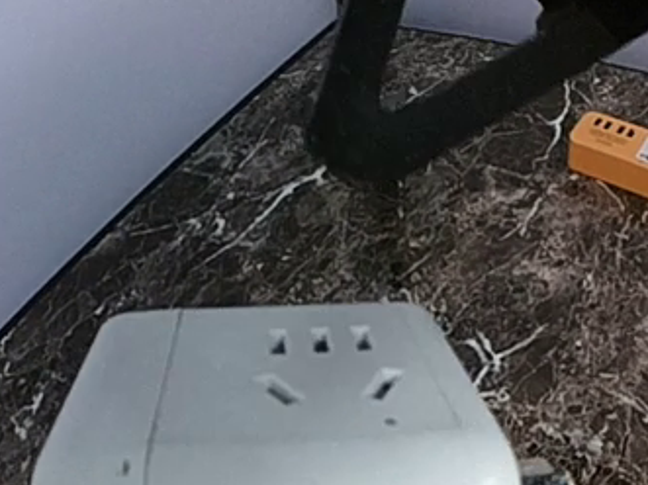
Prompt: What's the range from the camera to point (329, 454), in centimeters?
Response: 7.1 centimeters

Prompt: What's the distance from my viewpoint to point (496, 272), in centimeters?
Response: 48.8 centimeters

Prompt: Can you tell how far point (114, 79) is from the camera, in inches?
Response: 24.0 inches

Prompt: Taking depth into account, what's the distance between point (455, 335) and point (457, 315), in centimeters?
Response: 1.7 centimeters

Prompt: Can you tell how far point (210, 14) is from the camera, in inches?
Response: 27.2 inches

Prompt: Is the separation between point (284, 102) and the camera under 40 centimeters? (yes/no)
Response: No

